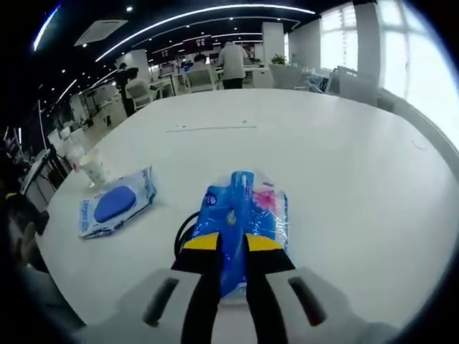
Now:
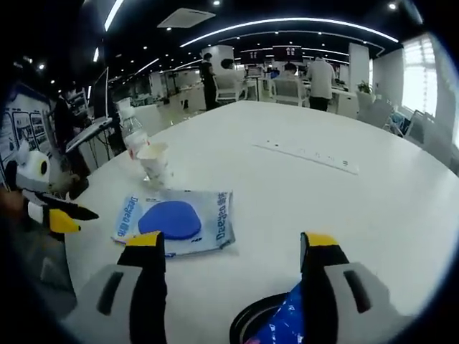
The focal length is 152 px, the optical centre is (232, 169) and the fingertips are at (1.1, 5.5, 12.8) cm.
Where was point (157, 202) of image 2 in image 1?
[102, 195]
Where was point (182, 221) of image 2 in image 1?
[122, 198]
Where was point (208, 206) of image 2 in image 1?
[137, 181]
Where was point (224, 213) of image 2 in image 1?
[147, 179]
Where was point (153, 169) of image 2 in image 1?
[94, 170]
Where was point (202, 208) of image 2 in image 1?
[134, 184]
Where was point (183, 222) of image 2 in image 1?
[123, 198]
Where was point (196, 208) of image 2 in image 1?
[130, 186]
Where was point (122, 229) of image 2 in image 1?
[84, 226]
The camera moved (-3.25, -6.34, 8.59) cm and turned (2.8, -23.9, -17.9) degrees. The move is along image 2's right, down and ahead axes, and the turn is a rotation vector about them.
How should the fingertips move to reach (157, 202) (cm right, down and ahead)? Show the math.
Same point in image 1: (102, 195)
Lens distortion: too large to triangulate
Estimated depth ≈ 25.3 cm
Right of the camera ≈ -13.9 cm
Down from the camera ≈ 6.2 cm
From the fingertips = (right, down, depth) - fingertips = (-13.9, 6.2, 25.3) - (1.1, 5.5, 12.8) = (-15.0, 0.7, 12.5) cm
Between the fingers? no
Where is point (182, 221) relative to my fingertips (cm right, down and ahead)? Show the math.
Same point in image 1: (122, 198)
Lens distortion: too large to triangulate
Estimated depth ≈ 21.7 cm
Right of the camera ≈ -7.7 cm
Down from the camera ≈ 8.0 cm
From the fingertips = (right, down, depth) - fingertips = (-7.7, 8.0, 21.7) - (1.1, 5.5, 12.8) = (-8.8, 2.5, 8.9) cm
Between the fingers? no
